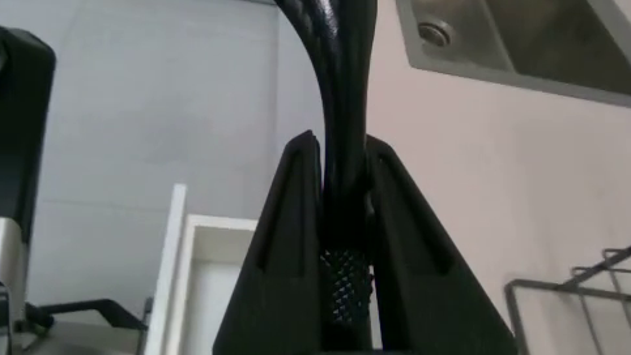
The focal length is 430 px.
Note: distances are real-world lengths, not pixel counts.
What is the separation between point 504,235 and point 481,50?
23.84 inches

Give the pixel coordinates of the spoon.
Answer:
(319, 3)

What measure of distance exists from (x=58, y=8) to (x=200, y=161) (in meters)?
0.911

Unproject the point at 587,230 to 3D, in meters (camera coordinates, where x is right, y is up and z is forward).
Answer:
(0.272, -0.053, 0.433)

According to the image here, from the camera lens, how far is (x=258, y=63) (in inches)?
60.75

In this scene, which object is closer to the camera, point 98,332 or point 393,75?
point 393,75

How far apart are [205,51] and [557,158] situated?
133.9 cm

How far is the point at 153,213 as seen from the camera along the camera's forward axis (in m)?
1.180

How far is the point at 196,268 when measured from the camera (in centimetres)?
74.2

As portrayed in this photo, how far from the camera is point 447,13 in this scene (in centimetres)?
94.1

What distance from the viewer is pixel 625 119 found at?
56.4 cm

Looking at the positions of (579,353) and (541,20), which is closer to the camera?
(579,353)

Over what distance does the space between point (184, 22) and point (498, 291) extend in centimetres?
158.0

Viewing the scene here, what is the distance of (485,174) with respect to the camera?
438mm

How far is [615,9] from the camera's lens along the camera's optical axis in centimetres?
75.2

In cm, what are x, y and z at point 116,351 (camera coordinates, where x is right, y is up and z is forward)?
(-35.9, -31.5, 77.6)

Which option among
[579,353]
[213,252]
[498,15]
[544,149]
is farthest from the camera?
[498,15]

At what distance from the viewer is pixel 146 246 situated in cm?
113.2
